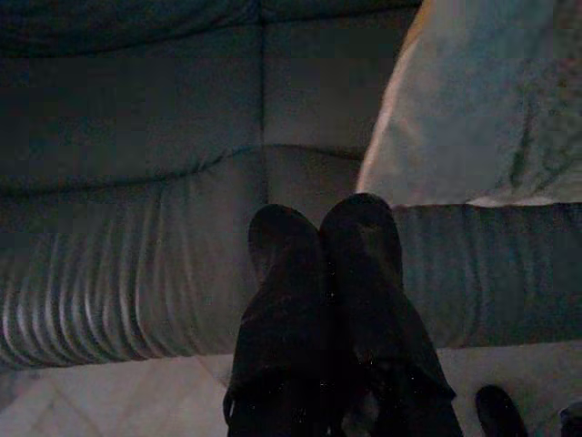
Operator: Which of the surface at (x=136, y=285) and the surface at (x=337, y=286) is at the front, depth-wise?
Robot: The surface at (x=337, y=286)
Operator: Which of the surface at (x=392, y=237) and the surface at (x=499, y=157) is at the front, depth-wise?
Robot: The surface at (x=392, y=237)
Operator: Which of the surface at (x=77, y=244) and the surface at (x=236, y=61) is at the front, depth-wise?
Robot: The surface at (x=77, y=244)
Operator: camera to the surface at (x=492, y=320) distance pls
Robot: About 37.4 cm
